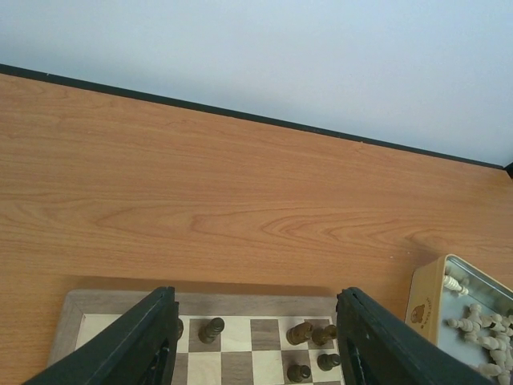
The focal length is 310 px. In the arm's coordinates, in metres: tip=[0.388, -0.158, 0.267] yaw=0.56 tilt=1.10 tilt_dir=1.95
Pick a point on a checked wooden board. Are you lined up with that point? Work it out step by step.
Checked wooden board: at (252, 352)
Going straight down, the gripper lands at: (169, 383)
Gap right in the image: about 0.073 m
Gap up in the image: about 0.028 m
Image right, in the arm's axes = (cos(yaw), sin(yaw)) = (cos(0.56), sin(0.56)) = (0.847, 0.531)
Image up, in the arm's axes = (-sin(yaw), cos(yaw)) = (-0.531, 0.847)
Move = gap right * image right + gap up * image up = 0.073 * (0.847, 0.531) + 0.028 * (-0.531, 0.847) = (0.047, 0.062) m
Target = tip + move = (0.388, -0.158) + (0.047, 0.062) = (0.435, -0.096) m
Length of the move = sqrt(0.047^2 + 0.062^2) = 0.078 m
Lined up (within 0.02 m)? 0.078 >= 0.02, so no
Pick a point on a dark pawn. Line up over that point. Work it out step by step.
Dark pawn: at (298, 373)
Going straight down, the gripper lands at: (169, 383)
Gap right in the image: about 0.115 m
Gap up in the image: about 0.010 m
Image right, in the arm's axes = (cos(yaw), sin(yaw)) = (cos(0.56), sin(0.56)) = (0.847, 0.531)
Image up, in the arm's axes = (-sin(yaw), cos(yaw)) = (-0.531, 0.847)
Move = gap right * image right + gap up * image up = 0.115 * (0.847, 0.531) + 0.010 * (-0.531, 0.847) = (0.092, 0.070) m
Target = tip + move = (0.388, -0.158) + (0.092, 0.070) = (0.480, -0.088) m
Length of the move = sqrt(0.092^2 + 0.070^2) = 0.116 m
Already lined up (within 0.02 m)? 0.116 >= 0.02, so no
